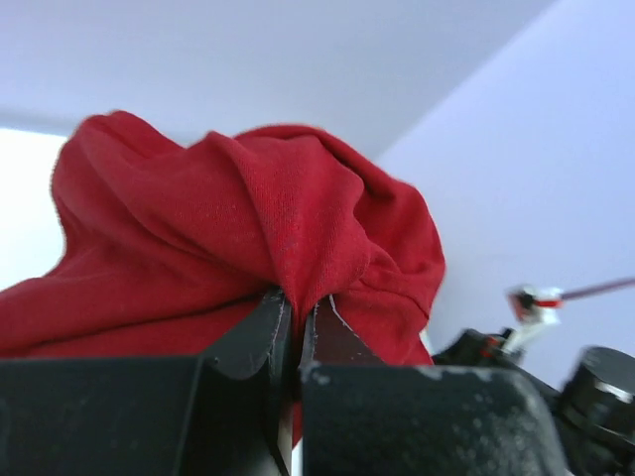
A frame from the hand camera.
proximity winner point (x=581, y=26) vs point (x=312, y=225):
Point (x=312, y=225).
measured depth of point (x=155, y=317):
0.133 m.
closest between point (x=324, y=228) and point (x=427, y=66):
Point (x=324, y=228).
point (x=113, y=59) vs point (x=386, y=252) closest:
Point (x=386, y=252).
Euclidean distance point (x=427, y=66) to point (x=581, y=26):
0.255 m.
